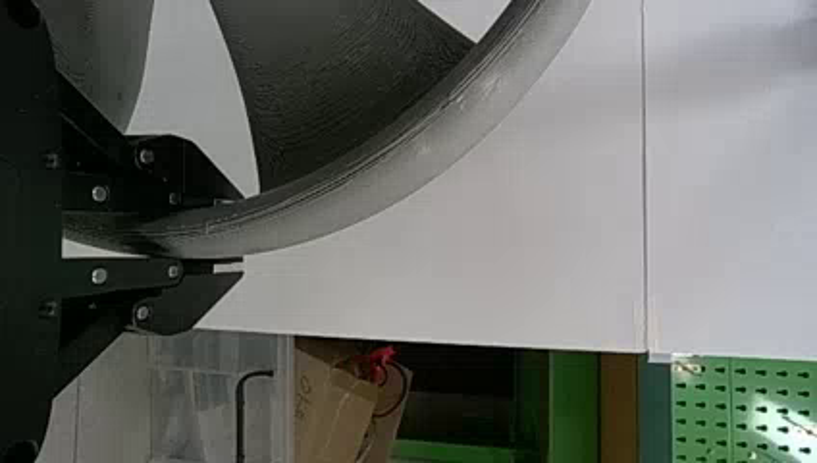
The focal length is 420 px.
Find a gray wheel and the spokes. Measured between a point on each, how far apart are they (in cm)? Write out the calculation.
Gray wheel: pixel (328, 87), depth ≈ 13.0 cm
Spokes: pixel (347, 58), depth ≈ 13.0 cm
Offset across the image ≈ 1.1 cm
Depth offset = 13.0 − 13.0 = 0.0 cm
Straight-line distance = √(offset across the image² + depth offset²) = √(1.1² + 0.0²) = 1.1 cm
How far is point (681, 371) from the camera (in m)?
1.153
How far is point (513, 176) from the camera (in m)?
0.405
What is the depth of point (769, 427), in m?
1.110
